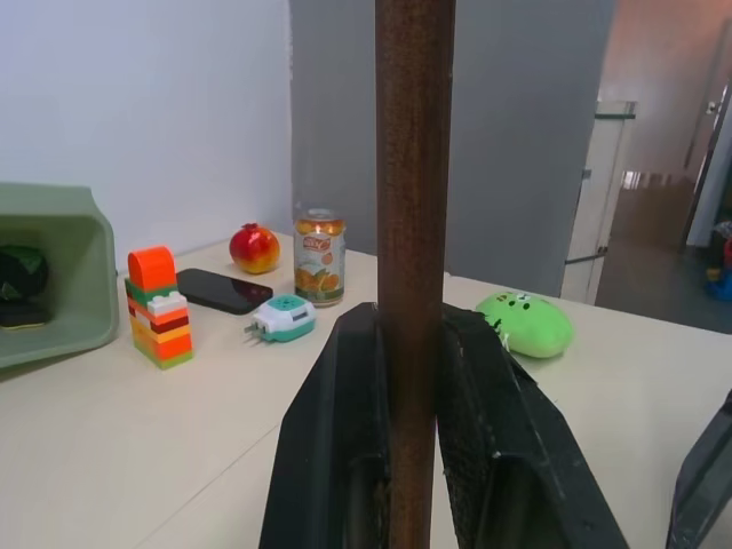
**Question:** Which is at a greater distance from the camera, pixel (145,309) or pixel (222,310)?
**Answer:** Pixel (222,310).

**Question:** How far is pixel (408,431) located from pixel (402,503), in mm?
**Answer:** ~19 millimetres.

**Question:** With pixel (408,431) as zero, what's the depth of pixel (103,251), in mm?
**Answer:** ~362 millimetres.

